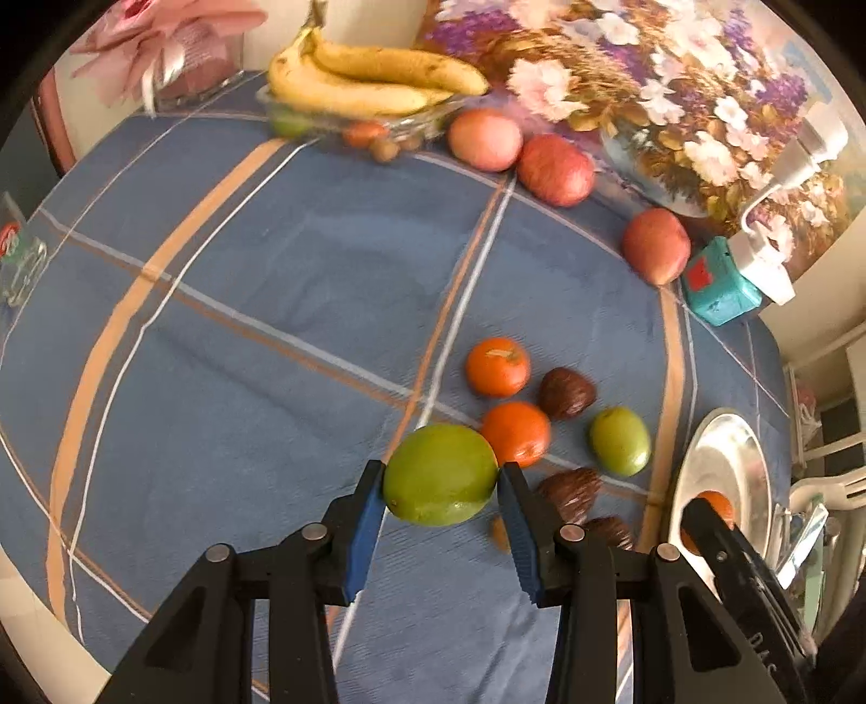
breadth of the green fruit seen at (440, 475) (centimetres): 3.6
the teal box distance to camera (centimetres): 28.2
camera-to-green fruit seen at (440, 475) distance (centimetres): 9.8
